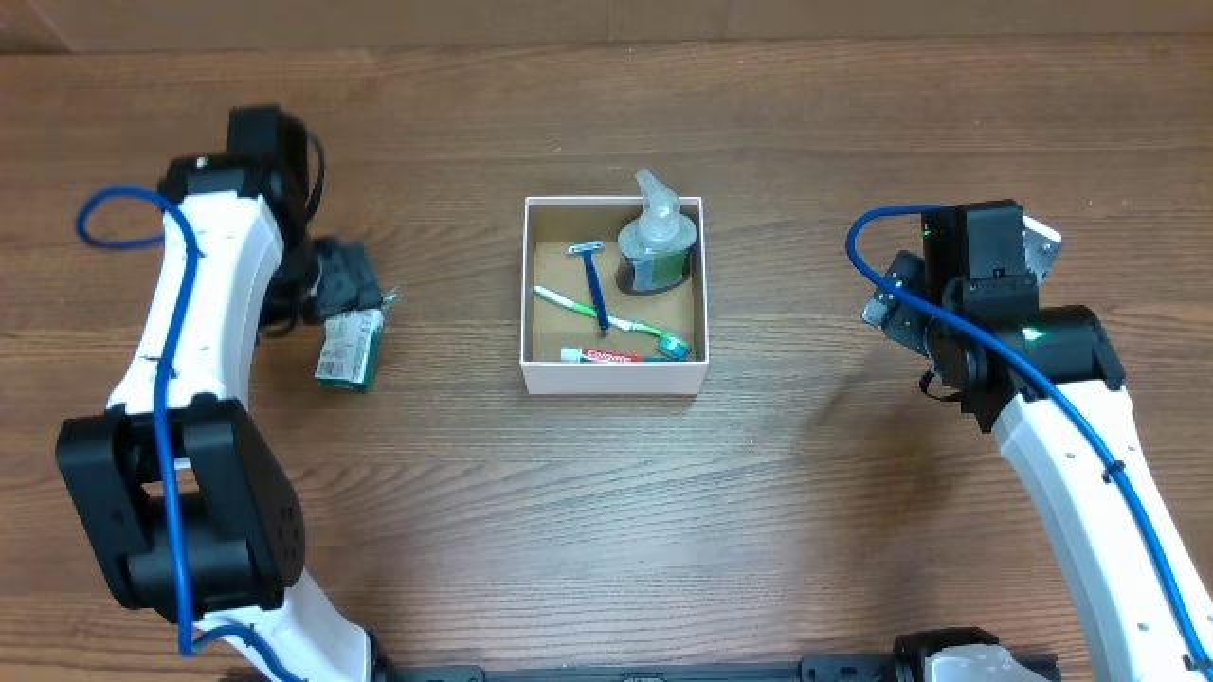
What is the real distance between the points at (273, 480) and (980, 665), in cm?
50.6
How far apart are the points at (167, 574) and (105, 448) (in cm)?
8.0
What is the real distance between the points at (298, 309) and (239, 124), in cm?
16.2
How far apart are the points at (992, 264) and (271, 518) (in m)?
0.463
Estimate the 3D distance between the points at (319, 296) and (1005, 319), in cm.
54.6
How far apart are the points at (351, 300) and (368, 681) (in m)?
0.317
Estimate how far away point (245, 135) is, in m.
0.667
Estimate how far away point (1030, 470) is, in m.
0.494
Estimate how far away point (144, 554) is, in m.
0.465
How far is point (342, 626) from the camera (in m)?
0.651
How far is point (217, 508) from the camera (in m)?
0.453
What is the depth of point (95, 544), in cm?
45.4
